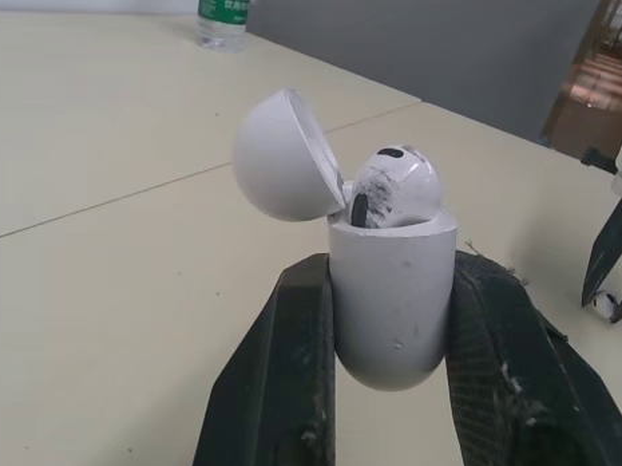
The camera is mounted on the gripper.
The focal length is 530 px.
**hey which is further back, the surface at (408, 273) or the surface at (22, 220)
Tell me briefly.**
The surface at (22, 220), I'd say.

**Q: distance between the white earbud case @ (391, 292) and the surface at (28, 263)? A rough figure will do. Tell me briefly.**
About 0.22 meters.

**What is the distance between the surface at (510, 401) and the surface at (348, 188), measured point to point? A rough figure will do. Answer in a sentence.**
My estimate is 0.04 meters.

**Checking: how far is the white earbud case @ (391, 292) from my camera right now? A rough figure will do. Answer in a sentence.**
That's 0.08 meters.

**What distance separates the surface at (123, 415) from the camera? A rough figure will do. Tell me briefly.**
Around 0.19 meters.

**depth of the surface at (28, 263)
A rough figure will do. Tell me briefly.**
0.24 meters or so.

**How far away does the surface at (510, 401) sit from the point where this was shot? A rough figure will do. Answer in a sentence.**
It's 0.06 meters away.

**Range to the surface at (399, 336)? A rough figure will do. Tell me briefly.**
Around 0.08 meters.

